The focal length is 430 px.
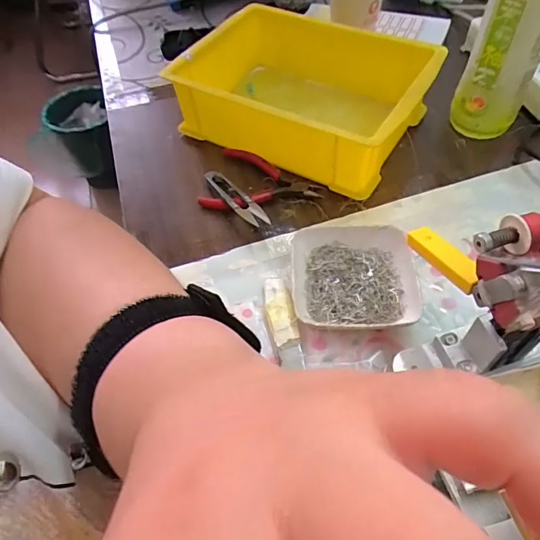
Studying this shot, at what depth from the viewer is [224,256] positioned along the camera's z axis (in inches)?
15.55

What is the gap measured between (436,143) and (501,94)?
74 millimetres

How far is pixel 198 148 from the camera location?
49.2 centimetres

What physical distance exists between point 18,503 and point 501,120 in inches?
19.52

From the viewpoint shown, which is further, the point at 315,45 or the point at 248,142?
the point at 315,45

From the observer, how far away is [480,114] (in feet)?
1.454

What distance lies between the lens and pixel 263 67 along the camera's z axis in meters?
0.559

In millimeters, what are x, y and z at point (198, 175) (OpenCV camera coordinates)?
(-74, -99, 453)

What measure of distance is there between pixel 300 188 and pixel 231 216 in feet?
0.239

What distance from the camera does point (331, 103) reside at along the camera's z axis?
555 millimetres

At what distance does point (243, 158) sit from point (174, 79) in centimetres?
10.3

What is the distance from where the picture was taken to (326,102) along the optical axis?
557 millimetres

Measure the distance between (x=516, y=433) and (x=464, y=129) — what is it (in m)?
0.465

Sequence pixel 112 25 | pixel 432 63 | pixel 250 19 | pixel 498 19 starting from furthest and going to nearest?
1. pixel 112 25
2. pixel 250 19
3. pixel 432 63
4. pixel 498 19

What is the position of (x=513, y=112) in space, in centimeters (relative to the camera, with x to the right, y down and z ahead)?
(24.5, -15.9, 43.8)

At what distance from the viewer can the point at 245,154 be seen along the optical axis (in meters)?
0.464

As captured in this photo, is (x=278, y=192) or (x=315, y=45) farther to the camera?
(x=315, y=45)

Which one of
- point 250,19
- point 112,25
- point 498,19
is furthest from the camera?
point 112,25

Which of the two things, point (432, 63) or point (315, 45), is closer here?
point (432, 63)

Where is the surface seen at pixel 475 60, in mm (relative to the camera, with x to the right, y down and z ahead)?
(199, -202, 420)

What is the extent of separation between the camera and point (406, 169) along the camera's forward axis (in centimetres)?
44.7

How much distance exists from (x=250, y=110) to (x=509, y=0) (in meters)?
0.236

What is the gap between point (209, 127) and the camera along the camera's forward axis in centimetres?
46.8
